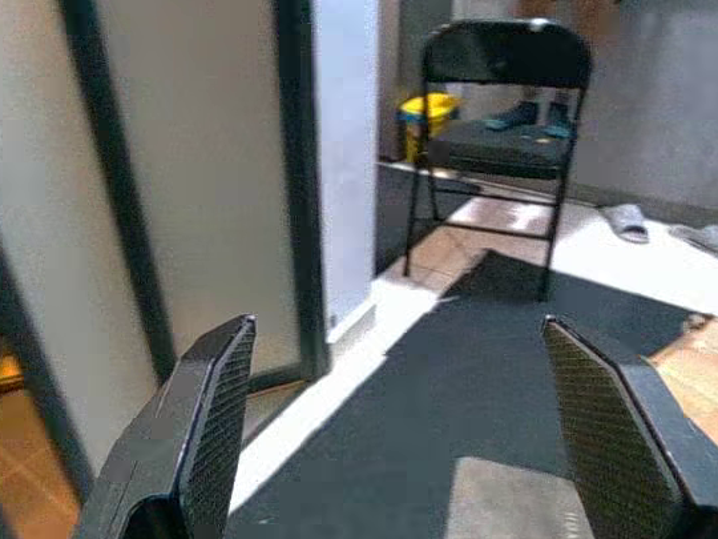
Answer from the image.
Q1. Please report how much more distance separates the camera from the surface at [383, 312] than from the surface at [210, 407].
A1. Close to 1.325 meters.

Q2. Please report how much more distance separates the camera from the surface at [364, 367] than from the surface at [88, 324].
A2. Close to 0.409 meters.

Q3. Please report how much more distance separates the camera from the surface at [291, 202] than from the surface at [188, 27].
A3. Close to 0.191 meters.

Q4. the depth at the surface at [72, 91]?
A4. I'd say 0.742 meters.

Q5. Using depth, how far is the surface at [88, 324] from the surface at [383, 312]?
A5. 0.756 meters

